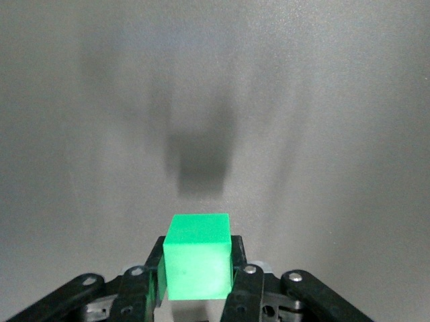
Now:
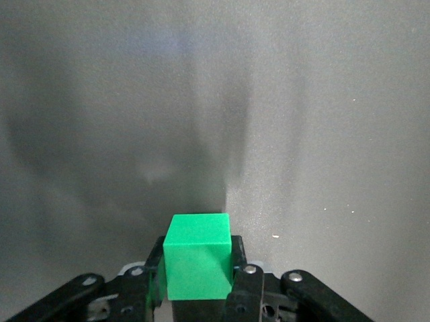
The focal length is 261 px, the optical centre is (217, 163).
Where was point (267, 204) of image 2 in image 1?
out of view
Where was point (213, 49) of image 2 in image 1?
hidden
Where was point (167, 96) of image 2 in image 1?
hidden
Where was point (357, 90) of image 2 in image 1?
hidden
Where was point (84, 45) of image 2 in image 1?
[66, 265]
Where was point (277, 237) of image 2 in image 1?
out of view
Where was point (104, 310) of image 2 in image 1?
on the gripper
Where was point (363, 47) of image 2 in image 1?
hidden
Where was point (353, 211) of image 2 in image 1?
out of view
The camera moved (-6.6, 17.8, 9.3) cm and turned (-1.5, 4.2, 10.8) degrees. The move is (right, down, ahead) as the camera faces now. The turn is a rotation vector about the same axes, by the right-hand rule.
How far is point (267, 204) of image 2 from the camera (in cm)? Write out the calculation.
Same point in image 1: out of view, so can't triangulate
Depth by eye ≈ 18.2 cm
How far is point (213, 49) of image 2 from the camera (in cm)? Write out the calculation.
Same point in image 1: hidden, so can't triangulate
Depth by eye ≈ 14.6 cm
